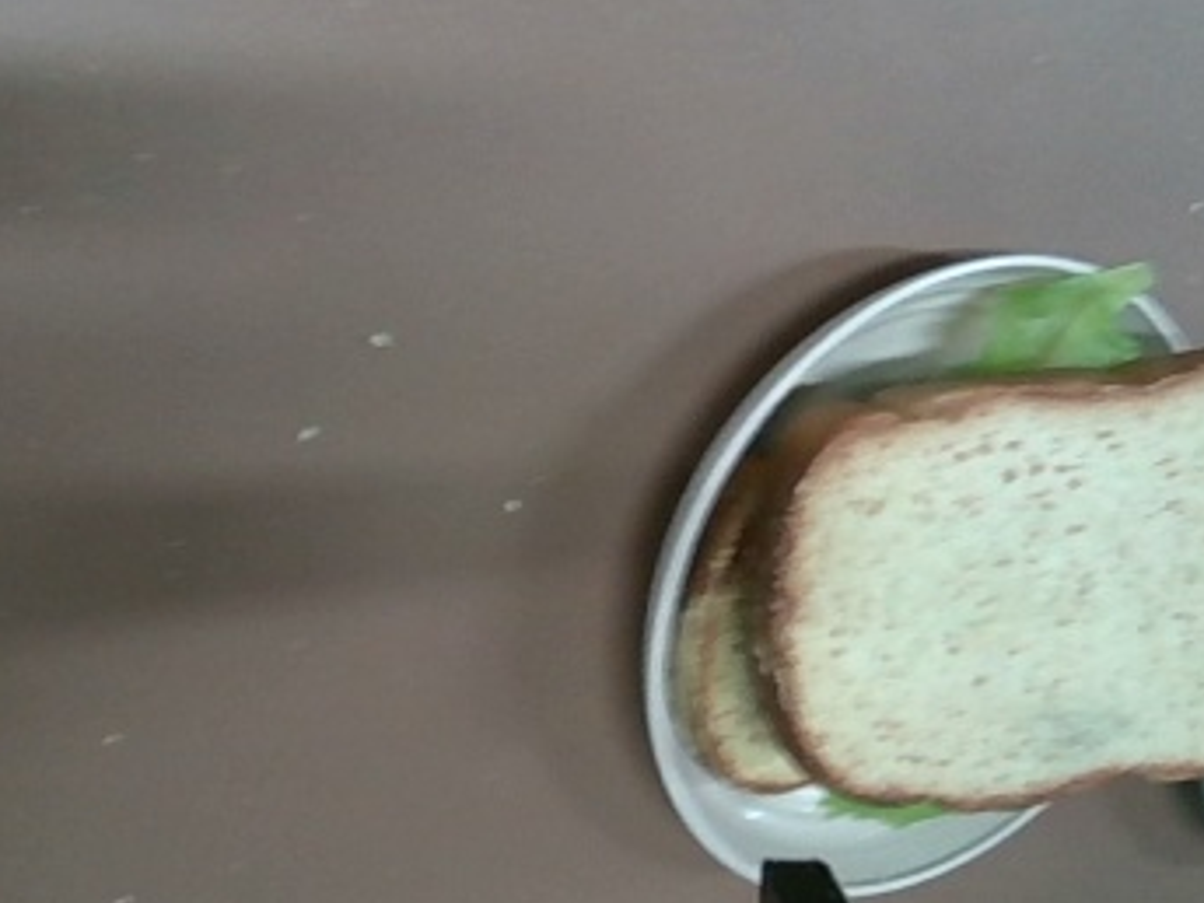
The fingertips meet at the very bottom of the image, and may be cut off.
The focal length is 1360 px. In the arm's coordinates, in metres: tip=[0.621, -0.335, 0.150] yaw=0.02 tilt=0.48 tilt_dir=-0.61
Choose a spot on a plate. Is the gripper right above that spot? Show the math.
Plate: pixel (747, 827)
Going straight down, the gripper lands at: (122, 421)
Gap right in the image: about 0.168 m
Gap up in the image: about -0.156 m
Image right, in the arm's axes = (cos(yaw), sin(yaw)) = (cos(0.02), sin(0.02)) = (1.000, 0.020)
Image up, in the arm's axes = (-sin(yaw), cos(yaw)) = (-0.020, 1.000)
Move = gap right * image right + gap up * image up = 0.168 * (1.000, 0.020) + (-0.156) * (-0.020, 1.000) = (0.171, -0.153) m
Target = tip + move = (0.621, -0.335) + (0.171, -0.153) = (0.792, -0.488) m
Length of the move = sqrt(0.171^2 + (-0.153)^2) = 0.229 m
Lined up (within 0.02 m)? 0.229 >= 0.02, so no
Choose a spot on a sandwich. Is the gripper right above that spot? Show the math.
Sandwich: pixel (1030, 575)
Going straight down, the gripper lands at: (122, 421)
Gap right in the image: about 0.217 m
Gap up in the image: about -0.058 m
Image right, in the arm's axes = (cos(yaw), sin(yaw)) = (cos(0.02), sin(0.02)) = (1.000, 0.020)
Image up, in the arm's axes = (-sin(yaw), cos(yaw)) = (-0.020, 1.000)
Move = gap right * image right + gap up * image up = 0.217 * (1.000, 0.020) + (-0.058) * (-0.020, 1.000) = (0.218, -0.054) m
Target = tip + move = (0.621, -0.335) + (0.218, -0.054) = (0.839, -0.389) m
Length of the move = sqrt(0.218^2 + (-0.054)^2) = 0.225 m
Lined up (within 0.02 m)? 0.225 >= 0.02, so no
